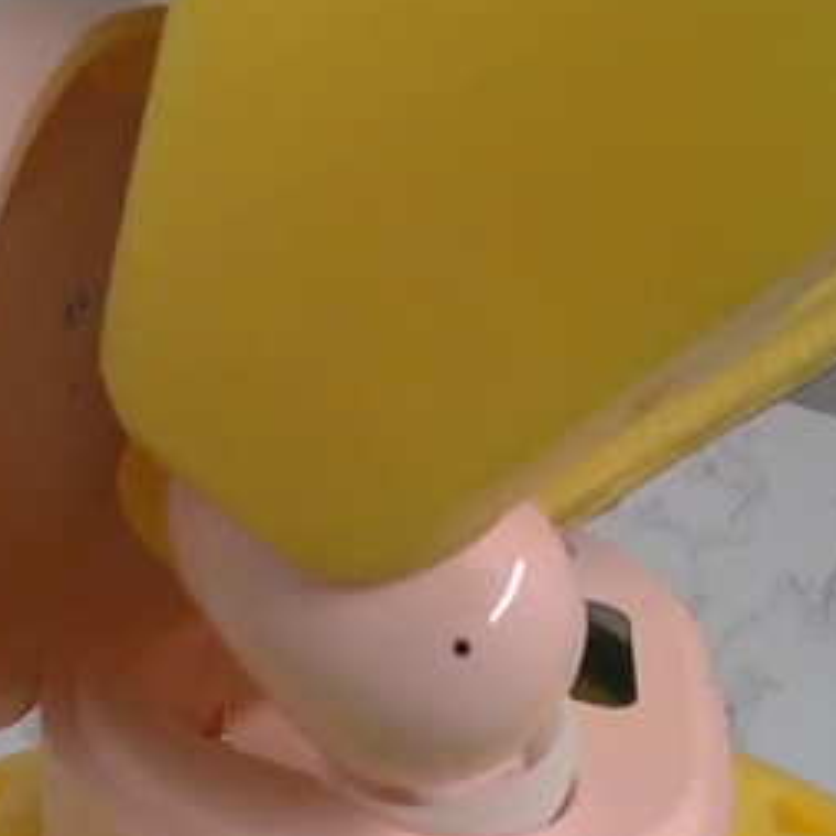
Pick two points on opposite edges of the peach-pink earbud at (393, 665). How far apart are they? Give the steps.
True size ≈ 1.5 cm
Endpoints: (238, 655), (574, 677)
Size in the image = √((574 - 238)² + (677 - 655)²) = 337 px
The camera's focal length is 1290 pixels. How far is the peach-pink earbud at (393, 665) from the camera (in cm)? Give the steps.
Distance from the camera = focal length · true size / size in the image = 1290 · 1.5 / 337 = 5.7 cm
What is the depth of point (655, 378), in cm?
4.4
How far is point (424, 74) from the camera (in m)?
0.042
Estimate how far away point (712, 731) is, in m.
0.073
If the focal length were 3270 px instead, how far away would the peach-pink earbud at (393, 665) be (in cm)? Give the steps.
Distance from the camera = focal length · true size / size in the image = 3270 · 1.5 / 337 = 14.6 cm
